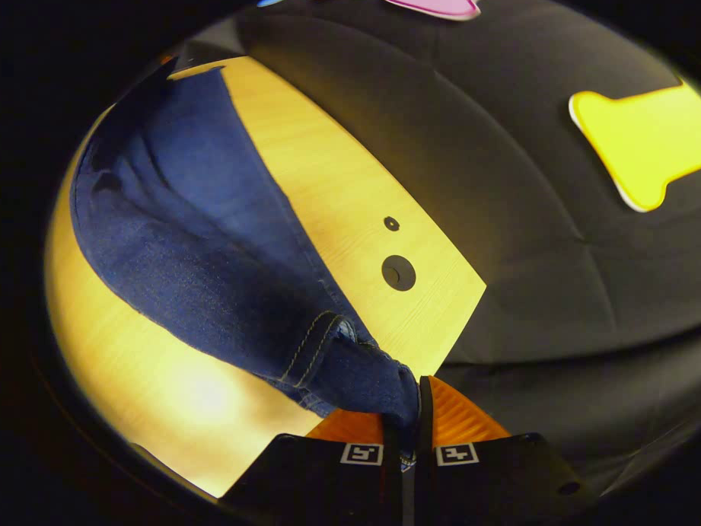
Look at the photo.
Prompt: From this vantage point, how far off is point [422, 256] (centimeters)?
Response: about 38.2 cm

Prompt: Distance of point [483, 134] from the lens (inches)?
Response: about 9.6 in

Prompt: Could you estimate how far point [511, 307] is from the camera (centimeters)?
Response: about 39.1 cm

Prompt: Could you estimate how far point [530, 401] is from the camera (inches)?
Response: about 12.1 in

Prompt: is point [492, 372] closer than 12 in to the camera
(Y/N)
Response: N

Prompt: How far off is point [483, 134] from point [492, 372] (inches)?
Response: about 21.8 in

